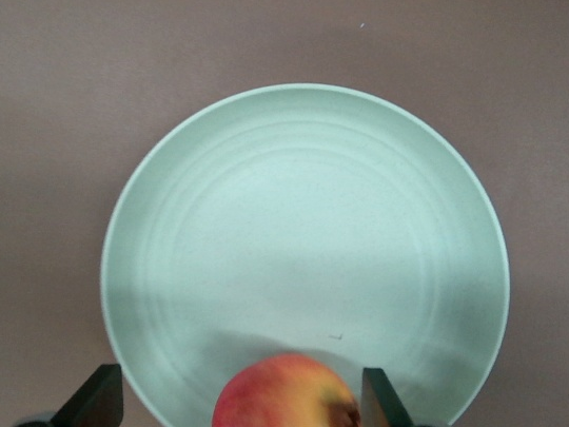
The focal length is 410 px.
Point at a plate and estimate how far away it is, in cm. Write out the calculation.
Position in the image: (302, 237)
Edges: (101, 291), (502, 236)
Size in pixels = √((502 - 101)² + (291 - 236)²) = 405 px
Physical size ≈ 22.4 cm
Depth = focal length × physical size / size in pixels = 410 × 22.4 / 405 = 22.7 cm
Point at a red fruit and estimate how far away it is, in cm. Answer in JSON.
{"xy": [285, 415], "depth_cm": 18.6}
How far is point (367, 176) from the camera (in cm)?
23.7
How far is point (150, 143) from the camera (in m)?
0.255
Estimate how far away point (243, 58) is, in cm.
24.5
